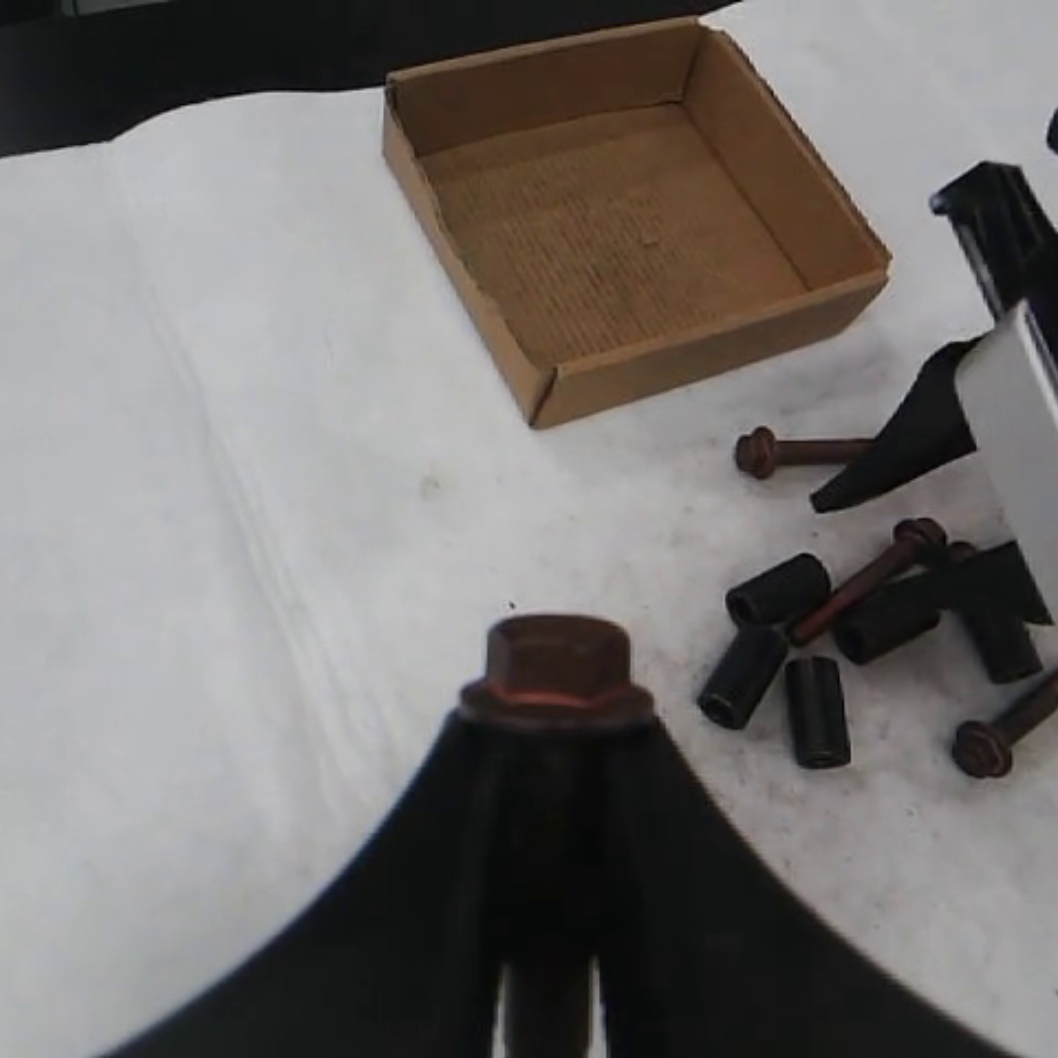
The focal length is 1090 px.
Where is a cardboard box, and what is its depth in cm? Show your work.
Location: (644, 232)
Endpoints: (442, 260), (807, 142)
Span in the image = √((807 − 442)² + (260 − 142)²) = 384 px
True span ≈ 16.5 cm
Depth = focal length × true span / span in the image = 1090 × 16.5 / 384 = 46.8 cm
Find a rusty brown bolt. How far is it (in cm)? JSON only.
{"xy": [761, 452], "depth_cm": 40.6}
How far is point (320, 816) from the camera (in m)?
0.326
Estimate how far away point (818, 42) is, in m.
0.556
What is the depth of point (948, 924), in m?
0.344
